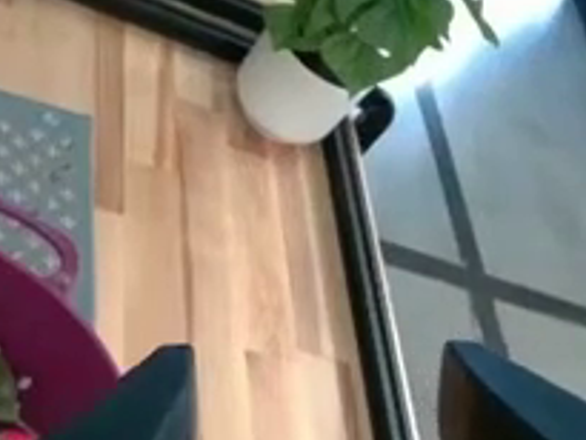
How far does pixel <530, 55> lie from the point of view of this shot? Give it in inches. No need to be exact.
136

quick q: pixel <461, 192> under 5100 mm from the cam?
Yes

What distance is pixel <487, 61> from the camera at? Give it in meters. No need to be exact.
3.25

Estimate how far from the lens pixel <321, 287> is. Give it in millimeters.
701

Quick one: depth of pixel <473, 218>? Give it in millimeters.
2590

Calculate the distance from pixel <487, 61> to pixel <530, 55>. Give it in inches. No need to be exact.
12

